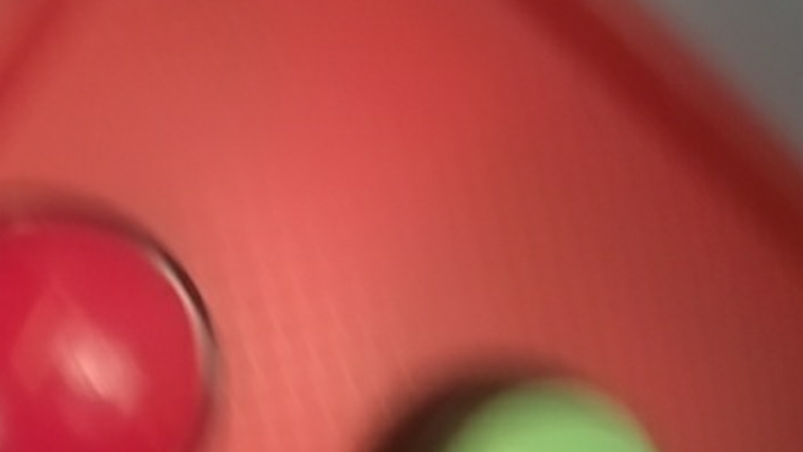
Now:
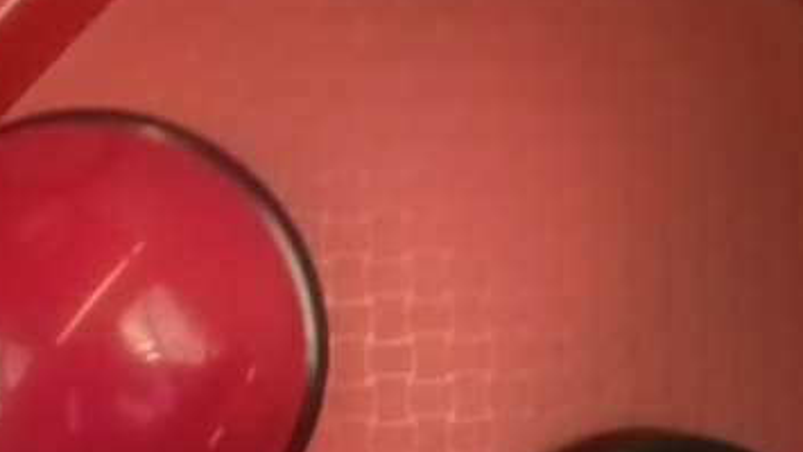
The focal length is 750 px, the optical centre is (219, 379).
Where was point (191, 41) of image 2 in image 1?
[75, 133]
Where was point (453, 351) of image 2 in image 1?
[312, 331]
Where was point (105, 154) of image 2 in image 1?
[31, 231]
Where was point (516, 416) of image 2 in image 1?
[368, 372]
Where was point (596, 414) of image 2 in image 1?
[426, 360]
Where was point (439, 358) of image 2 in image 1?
[303, 338]
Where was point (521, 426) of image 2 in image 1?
[372, 378]
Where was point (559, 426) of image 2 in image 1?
[401, 373]
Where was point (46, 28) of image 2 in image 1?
out of view
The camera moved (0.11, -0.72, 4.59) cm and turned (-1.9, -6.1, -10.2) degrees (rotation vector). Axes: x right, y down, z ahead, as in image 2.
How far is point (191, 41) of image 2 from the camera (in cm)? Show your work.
Same point in image 1: (75, 133)
Lens distortion: small
With the camera's turn undone = (75, 133) rotated by (1.9, 6.1, 10.2) degrees = (203, 94)
Parallax in y = 94 − 41 = 53 px
Pixels from centre = 94 − 379 = -285 px
Depth = (focal length × move down − pixels from centre × move ahead) / parallax = (750 × (-0.72) − (-285) × 4.59) / 53 = (-540 − (-1308.15)) / 53 = 768.15 / 53 = 14.5 cm
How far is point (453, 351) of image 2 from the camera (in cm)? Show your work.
Same point in image 1: (312, 331)
Lens distortion: small
With the camera's turn undone = (312, 331) rotated by (1.9, 6.1, 10.2) degrees = (404, 330)
Parallax in x = 404 − 453 = -49 px
Pixels from centre = 404 − 219 = 185 px
Depth = (focal length × move right − pixels from centre × move ahead) / parallax = (750 × 0.11 − 185 × 4.59) / (-49) = (82.5 − 849.15) / (-49) = -766.65 / (-49) = 15.6 cm
